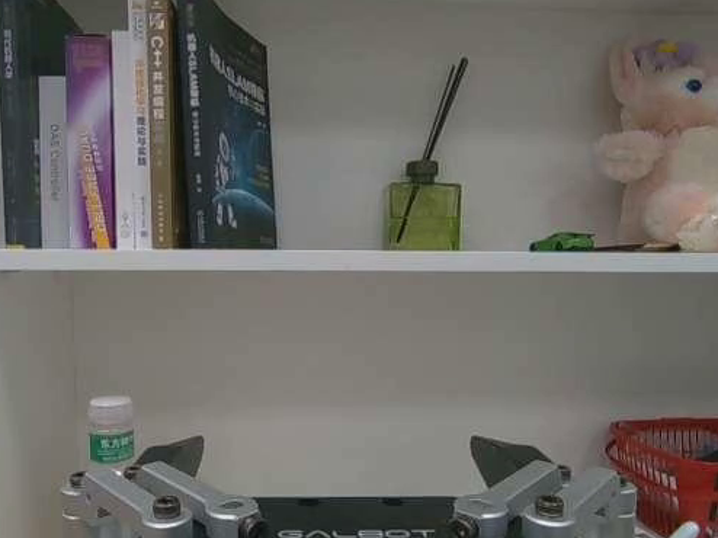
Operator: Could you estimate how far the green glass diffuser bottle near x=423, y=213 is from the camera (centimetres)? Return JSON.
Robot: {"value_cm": 72.1}
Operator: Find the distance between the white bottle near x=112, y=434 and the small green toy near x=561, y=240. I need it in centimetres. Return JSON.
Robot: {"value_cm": 50.2}
